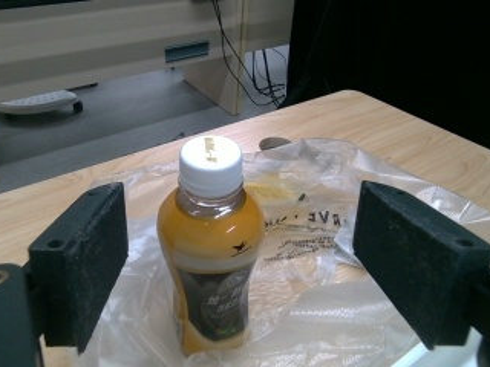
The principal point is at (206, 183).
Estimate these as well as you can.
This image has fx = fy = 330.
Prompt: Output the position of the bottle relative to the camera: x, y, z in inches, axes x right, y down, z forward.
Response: (0.1, 0.6, 6.3)

